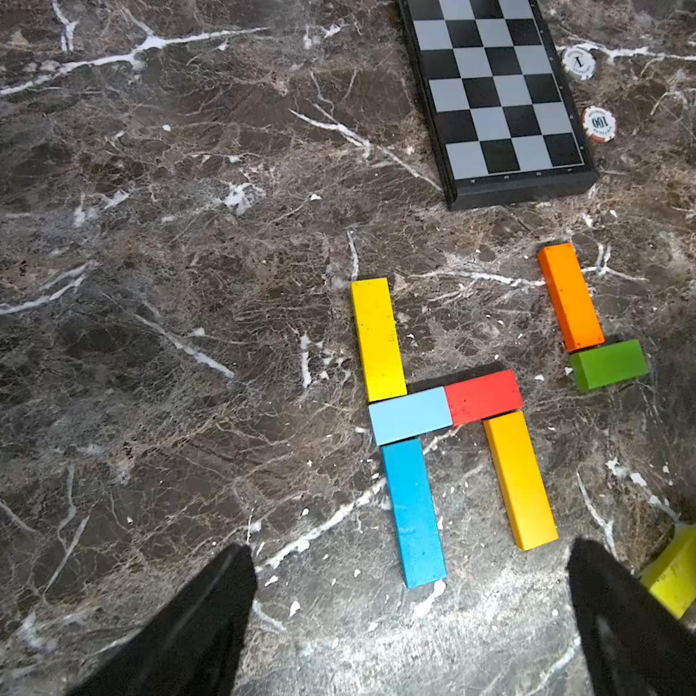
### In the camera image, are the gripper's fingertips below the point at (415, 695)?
No.

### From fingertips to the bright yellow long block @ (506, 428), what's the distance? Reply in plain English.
It's 22.2 centimeters.

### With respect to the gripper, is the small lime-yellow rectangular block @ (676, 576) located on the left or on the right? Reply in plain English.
It's right for the small lime-yellow rectangular block @ (676, 576).

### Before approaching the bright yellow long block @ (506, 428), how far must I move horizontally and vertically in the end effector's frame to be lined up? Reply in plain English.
In the tool frame, pointing the fingers straight at the bright yellow long block @ (506, 428) calls for a shift of 7.8 centimeters right and 10.7 centimeters down.

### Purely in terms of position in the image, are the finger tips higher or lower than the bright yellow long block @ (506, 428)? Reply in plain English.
The finger tips are lower in the image.

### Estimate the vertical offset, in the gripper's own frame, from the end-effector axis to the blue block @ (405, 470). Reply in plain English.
In the tool frame, the vertical correction needed to align with the blue block @ (405, 470) is 12.0 centimeters down.

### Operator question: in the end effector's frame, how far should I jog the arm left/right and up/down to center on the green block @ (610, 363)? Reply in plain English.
To center the green block @ (610, 363) on the tool axis, the gripper moves 17.4 centimeters right and 8.0 centimeters down.

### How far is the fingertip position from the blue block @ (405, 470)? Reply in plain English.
My estimate: 19.2 centimeters.

